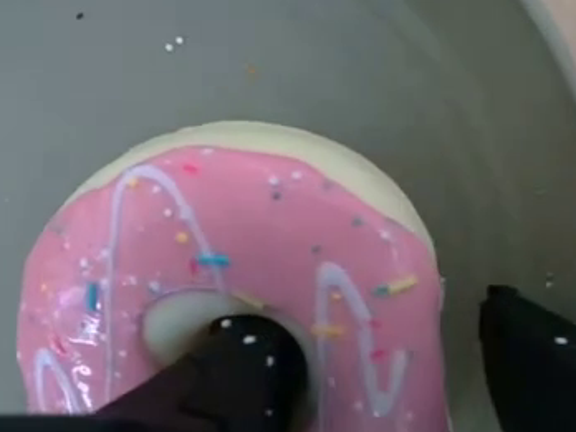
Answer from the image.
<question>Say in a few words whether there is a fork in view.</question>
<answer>No, there's no fork.</answer>
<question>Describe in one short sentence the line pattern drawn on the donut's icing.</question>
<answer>Pale lines zigzag across the icing in looping strokes.</answer>
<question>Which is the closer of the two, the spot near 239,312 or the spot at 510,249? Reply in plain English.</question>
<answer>Going with the spot near 239,312.</answer>
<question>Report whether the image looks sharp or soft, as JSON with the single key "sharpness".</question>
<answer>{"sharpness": "soft"}</answer>
